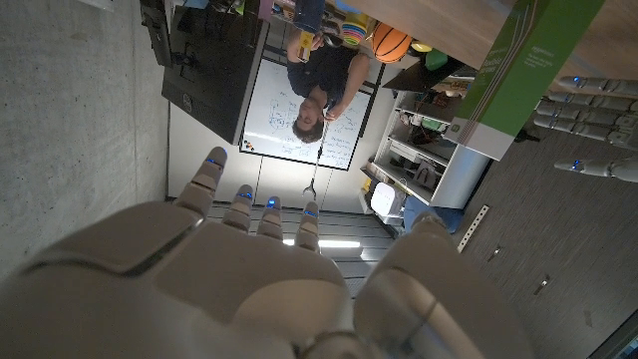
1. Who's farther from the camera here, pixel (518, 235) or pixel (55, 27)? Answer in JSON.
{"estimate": "pixel (518, 235)"}
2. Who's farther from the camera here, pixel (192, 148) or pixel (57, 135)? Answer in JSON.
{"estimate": "pixel (192, 148)"}
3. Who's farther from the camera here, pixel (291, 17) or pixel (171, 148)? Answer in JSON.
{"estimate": "pixel (171, 148)"}
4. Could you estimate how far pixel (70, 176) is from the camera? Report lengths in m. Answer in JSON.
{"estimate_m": 0.805}
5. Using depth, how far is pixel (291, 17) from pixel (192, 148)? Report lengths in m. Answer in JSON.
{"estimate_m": 1.668}
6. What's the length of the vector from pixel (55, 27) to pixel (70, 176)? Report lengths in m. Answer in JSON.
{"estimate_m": 0.445}
